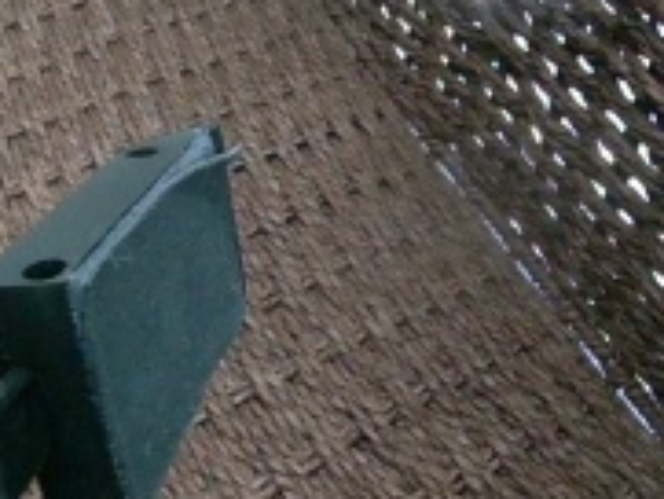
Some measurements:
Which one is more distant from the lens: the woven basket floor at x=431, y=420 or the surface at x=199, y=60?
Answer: surface at x=199, y=60
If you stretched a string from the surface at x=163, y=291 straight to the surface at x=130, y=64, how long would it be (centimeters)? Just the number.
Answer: 23.4
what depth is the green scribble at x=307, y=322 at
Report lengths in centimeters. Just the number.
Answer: No green scribble visible.
